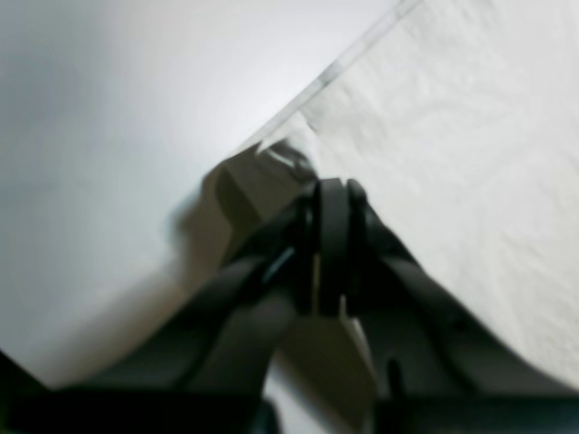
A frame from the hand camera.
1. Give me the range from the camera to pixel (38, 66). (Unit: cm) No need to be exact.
14
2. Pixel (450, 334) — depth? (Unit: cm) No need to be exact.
6
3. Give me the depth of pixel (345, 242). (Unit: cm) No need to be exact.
10
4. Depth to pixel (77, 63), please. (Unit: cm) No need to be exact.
15
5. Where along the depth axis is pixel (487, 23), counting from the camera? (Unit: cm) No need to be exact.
25
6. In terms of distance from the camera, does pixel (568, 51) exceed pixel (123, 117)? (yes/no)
Yes
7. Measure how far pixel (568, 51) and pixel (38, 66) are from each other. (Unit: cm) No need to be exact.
41
